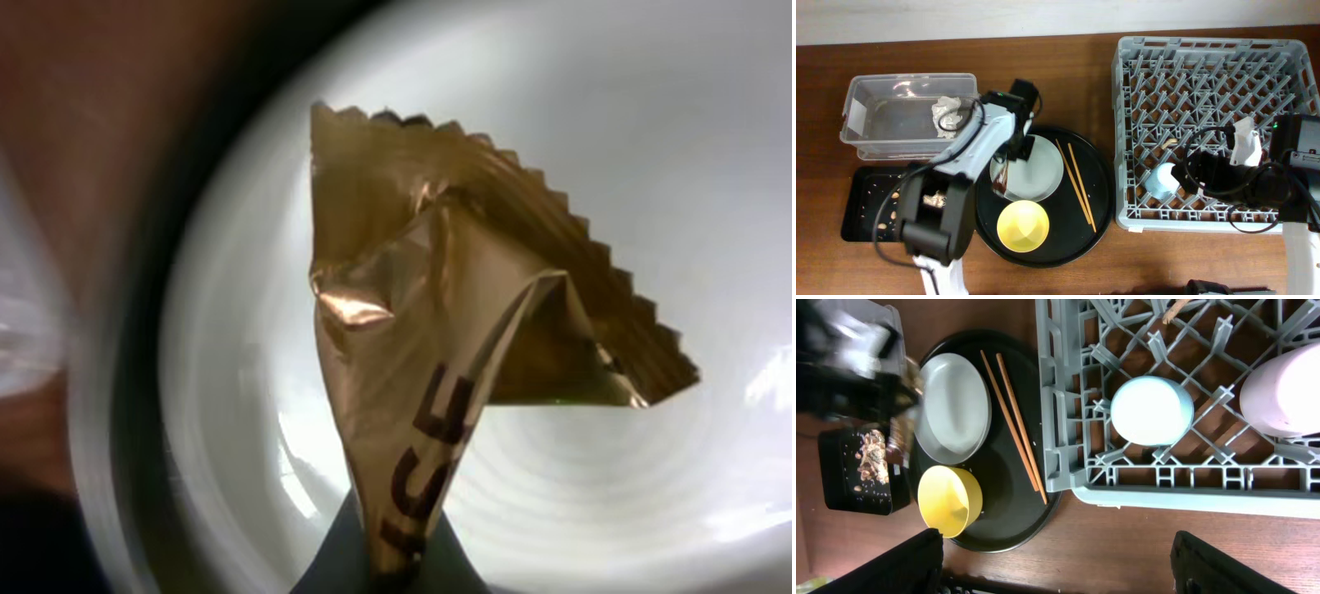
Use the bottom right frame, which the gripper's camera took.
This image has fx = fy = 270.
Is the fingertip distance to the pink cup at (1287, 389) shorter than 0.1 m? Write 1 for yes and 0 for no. 0
